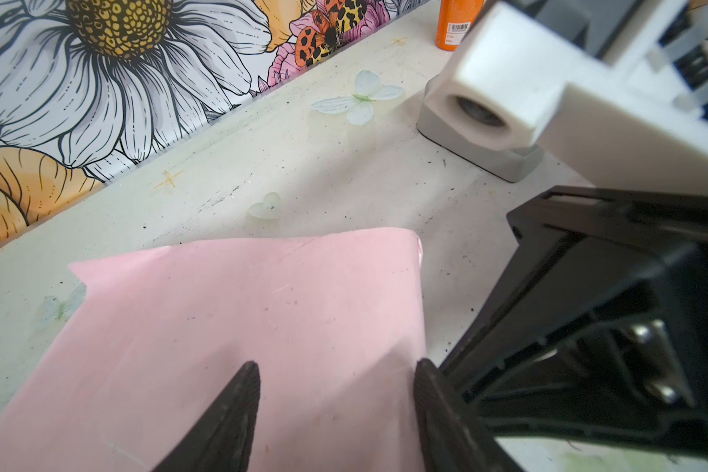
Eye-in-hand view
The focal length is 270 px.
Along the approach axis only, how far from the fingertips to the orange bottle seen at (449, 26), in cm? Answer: Looks like 37.1 centimetres.
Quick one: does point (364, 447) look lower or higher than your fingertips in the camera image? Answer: Point (364, 447) is lower in the camera image.
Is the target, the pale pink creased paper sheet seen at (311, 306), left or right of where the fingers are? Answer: Left, as far as I can tell.
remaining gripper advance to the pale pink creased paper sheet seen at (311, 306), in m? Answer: 0.039 metres.
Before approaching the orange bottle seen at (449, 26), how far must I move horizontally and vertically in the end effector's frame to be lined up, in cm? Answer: It's 15.6 centimetres to the right and 14.6 centimetres up in the gripper's frame.
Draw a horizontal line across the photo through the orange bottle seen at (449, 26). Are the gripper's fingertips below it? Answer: Yes.
